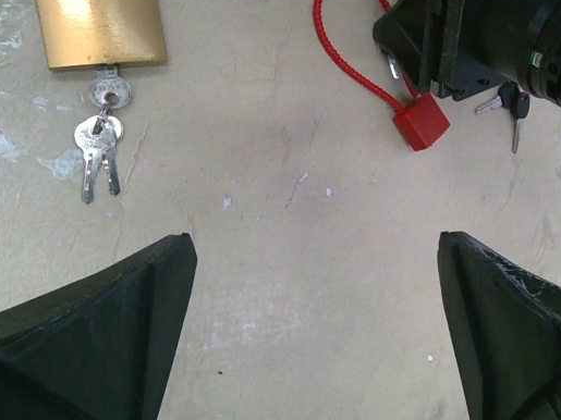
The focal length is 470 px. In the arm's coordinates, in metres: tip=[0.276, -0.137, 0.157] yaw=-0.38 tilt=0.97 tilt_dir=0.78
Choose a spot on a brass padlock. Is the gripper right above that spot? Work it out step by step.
Brass padlock: at (96, 9)
Where the gripper would land: (199, 210)
Gap right in the image ≈ -0.057 m
Gap up in the image ≈ 0.103 m
Image right, in the arm's axes = (cos(yaw), sin(yaw)) = (cos(-0.38), sin(-0.38)) = (0.929, -0.371)
Image up, in the arm's axes = (-sin(yaw), cos(yaw)) = (0.371, 0.929)
Move = gap right × image right + gap up × image up = -0.057 × (0.929, -0.371) + 0.103 × (0.371, 0.929) = (-0.015, 0.117) m
Target = tip + move = (0.276, -0.137) + (-0.015, 0.117) = (0.261, -0.020) m
Distance to move = √((-0.015)² + 0.117²) = 0.118 m
Lined up (within 0.02 m)? 0.118 ≥ 0.02, so no
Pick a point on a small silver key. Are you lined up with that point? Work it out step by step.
Small silver key: at (96, 145)
Where the gripper would land: (199, 210)
Gap right in the image ≈ -0.055 m
Gap up in the image ≈ 0.036 m
Image right, in the arm's axes = (cos(yaw), sin(yaw)) = (cos(-0.38), sin(-0.38)) = (0.929, -0.371)
Image up, in the arm's axes = (-sin(yaw), cos(yaw)) = (0.371, 0.929)
Move = gap right × image right + gap up × image up = -0.055 × (0.929, -0.371) + 0.036 × (0.371, 0.929) = (-0.038, 0.054) m
Target = tip + move = (0.276, -0.137) + (-0.038, 0.054) = (0.238, -0.083) m
Distance to move = √((-0.038)² + 0.054²) = 0.066 m
Lined up (within 0.02 m)? 0.066 ≥ 0.02, so no
